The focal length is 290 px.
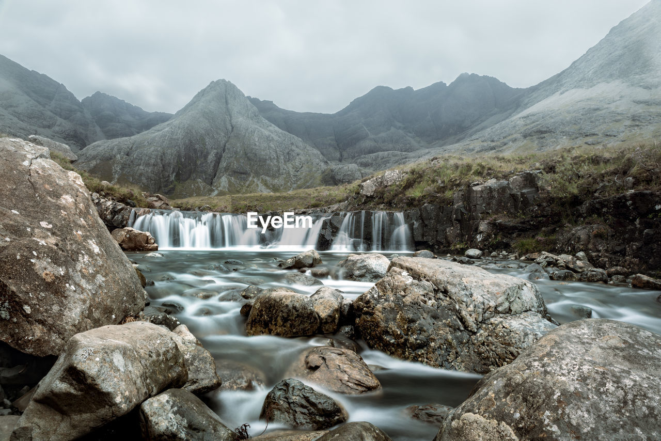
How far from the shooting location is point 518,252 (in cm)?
1323

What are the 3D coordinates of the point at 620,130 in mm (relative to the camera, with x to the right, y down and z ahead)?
(42389, -13075, 42781)

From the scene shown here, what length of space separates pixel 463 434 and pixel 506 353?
241 cm

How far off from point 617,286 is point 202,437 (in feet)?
36.8

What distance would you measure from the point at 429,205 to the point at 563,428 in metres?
16.4

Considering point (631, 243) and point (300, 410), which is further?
point (631, 243)

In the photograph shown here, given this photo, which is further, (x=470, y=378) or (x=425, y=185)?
(x=425, y=185)

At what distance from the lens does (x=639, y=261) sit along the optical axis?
9469 millimetres

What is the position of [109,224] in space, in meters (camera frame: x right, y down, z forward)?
(-13.75, 0.27, 18.22)

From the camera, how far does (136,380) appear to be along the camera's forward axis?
2.66 metres

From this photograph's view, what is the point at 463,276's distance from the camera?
5.00 meters

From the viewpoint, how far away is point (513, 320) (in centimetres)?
434

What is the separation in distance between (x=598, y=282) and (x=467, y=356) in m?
7.77

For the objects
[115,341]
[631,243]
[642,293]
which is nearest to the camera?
[115,341]

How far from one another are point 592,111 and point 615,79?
21036 mm

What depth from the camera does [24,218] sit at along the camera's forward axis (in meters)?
3.86

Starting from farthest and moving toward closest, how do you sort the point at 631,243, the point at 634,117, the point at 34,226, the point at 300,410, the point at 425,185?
the point at 634,117, the point at 425,185, the point at 631,243, the point at 34,226, the point at 300,410

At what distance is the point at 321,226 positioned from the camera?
20531mm

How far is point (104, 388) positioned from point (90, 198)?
403 centimetres

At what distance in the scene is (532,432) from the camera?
1988 mm

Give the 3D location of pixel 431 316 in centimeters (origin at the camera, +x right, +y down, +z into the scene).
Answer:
(163, 154, 471)

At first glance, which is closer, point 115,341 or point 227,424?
point 115,341

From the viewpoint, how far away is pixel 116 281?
438cm
